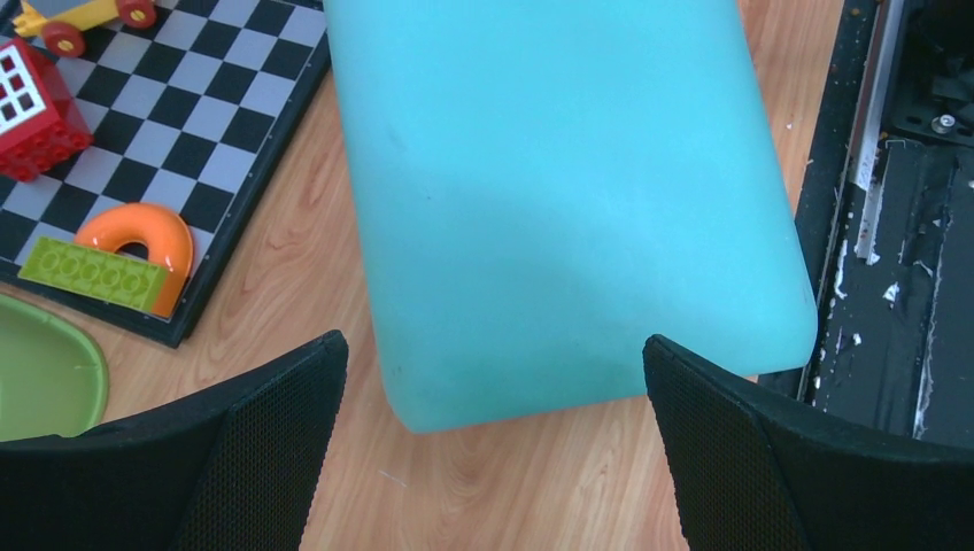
Would a 20 cm advance of the TCP along its approach vector fall short of the red block at 45,134? (Y/N)
=> Y
how far left-right is the checkerboard at 194,88 relative to the hand
(in centimeters)
=> left: 25.7
In order to align with the green brick at 106,276, should the arm translate left or right?
=> left
